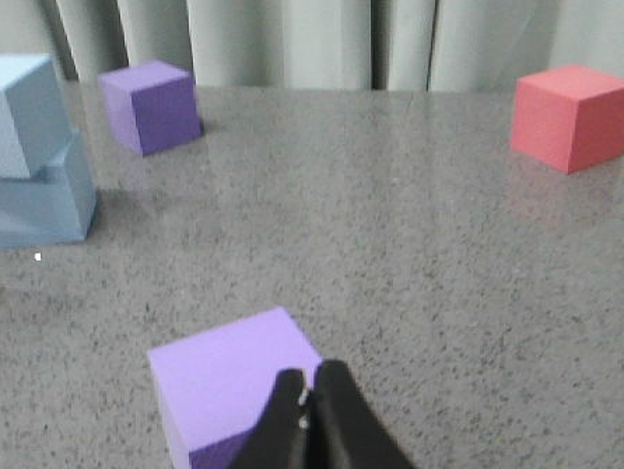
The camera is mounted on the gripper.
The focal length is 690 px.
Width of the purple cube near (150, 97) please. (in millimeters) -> approx. 80 millimeters
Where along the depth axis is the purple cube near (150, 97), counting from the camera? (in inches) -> approx. 22.7 inches
